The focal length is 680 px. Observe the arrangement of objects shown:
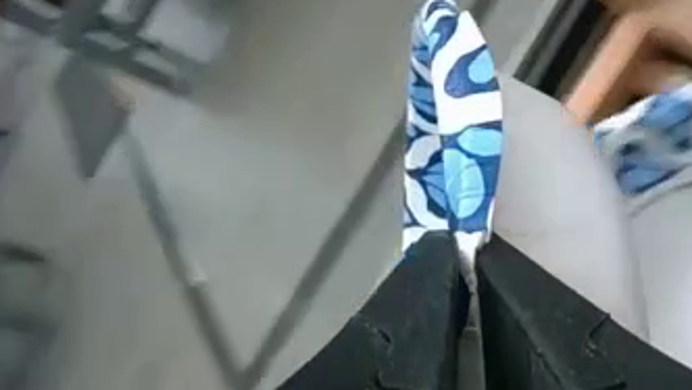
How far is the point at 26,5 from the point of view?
8.758ft

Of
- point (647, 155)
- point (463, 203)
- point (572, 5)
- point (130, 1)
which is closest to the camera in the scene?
point (463, 203)

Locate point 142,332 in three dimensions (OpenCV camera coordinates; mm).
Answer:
(-698, 472, 2443)

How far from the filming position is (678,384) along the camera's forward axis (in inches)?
2.36

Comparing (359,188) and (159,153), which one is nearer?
(359,188)

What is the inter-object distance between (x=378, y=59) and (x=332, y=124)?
0.23 meters

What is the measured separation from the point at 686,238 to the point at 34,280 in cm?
348.7

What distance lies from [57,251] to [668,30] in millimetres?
3409

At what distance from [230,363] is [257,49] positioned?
1150 millimetres

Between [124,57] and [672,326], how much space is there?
9.317ft

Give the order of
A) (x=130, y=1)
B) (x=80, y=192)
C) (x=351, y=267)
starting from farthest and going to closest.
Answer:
(x=80, y=192) → (x=130, y=1) → (x=351, y=267)

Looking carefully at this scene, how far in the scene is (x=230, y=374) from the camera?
6.507 feet

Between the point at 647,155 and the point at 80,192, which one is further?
the point at 80,192

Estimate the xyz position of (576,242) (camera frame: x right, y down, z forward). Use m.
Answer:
(0.038, 0.008, 0.110)

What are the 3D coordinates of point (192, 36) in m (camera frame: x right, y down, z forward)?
(-0.672, -0.703, 3.002)

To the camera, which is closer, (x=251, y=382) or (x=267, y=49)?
(x=251, y=382)

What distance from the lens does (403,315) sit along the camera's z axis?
0.247 ft

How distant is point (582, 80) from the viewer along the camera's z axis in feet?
1.01

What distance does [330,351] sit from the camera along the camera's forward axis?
2.70 inches

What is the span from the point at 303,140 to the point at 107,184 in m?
1.42

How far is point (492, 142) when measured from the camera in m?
0.10

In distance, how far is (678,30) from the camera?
27.4 cm

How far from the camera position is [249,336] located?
1971 millimetres
